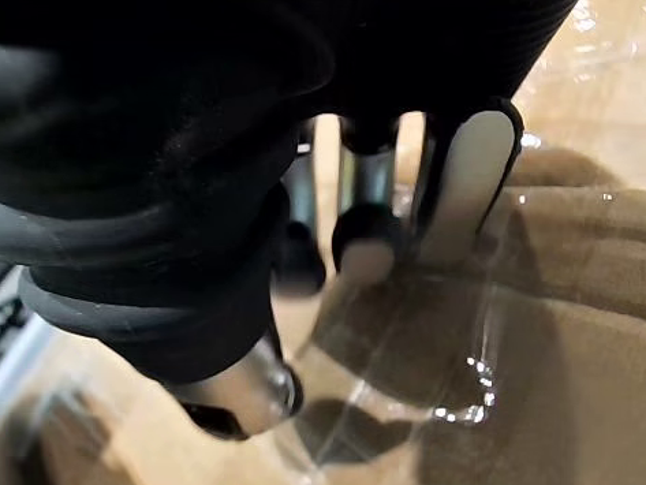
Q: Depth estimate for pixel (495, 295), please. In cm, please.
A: 11.8 centimetres.
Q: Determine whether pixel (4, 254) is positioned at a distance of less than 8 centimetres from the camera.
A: Yep.
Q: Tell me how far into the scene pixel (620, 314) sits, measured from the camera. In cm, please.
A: 10.6 centimetres.
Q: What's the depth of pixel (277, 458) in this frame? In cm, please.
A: 12.6 centimetres.
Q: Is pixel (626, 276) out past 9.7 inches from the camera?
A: Nope.
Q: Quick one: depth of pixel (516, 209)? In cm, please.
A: 13.0 centimetres.
